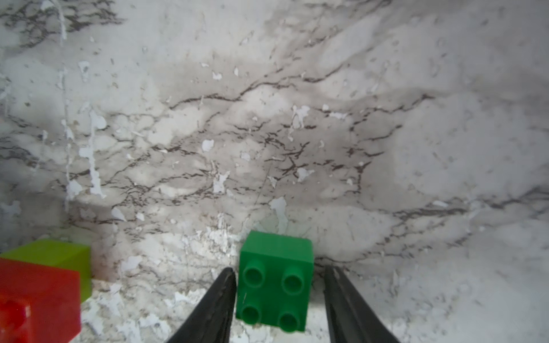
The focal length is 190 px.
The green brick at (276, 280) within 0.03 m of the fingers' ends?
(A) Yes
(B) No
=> (A)
